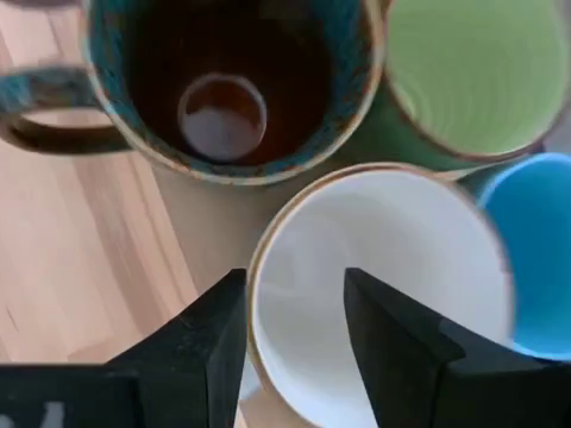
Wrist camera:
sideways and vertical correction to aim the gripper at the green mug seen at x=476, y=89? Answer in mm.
right 88 and up 48
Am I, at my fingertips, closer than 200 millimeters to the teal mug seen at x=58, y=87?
Yes.
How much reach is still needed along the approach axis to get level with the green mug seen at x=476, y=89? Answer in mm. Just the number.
92
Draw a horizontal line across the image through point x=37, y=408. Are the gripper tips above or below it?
Above.
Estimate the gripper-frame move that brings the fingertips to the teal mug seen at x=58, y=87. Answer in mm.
left 81, up 51 and forward 43
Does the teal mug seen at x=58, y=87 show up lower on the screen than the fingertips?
No.
